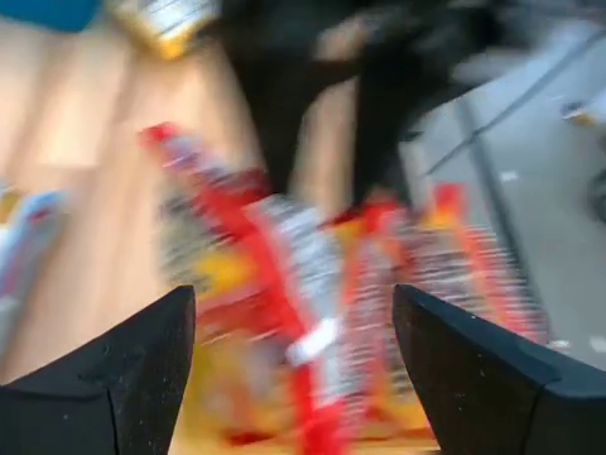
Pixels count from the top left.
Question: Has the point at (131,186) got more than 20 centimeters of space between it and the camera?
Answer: Yes

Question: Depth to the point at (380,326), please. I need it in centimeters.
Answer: Roughly 21.0 centimeters

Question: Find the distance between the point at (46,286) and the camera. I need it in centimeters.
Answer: Roughly 25.5 centimeters

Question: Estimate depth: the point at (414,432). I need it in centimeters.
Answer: Roughly 19.3 centimeters

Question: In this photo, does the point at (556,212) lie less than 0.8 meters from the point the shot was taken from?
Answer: No

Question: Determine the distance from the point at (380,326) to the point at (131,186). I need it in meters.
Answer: Roughly 0.218 meters

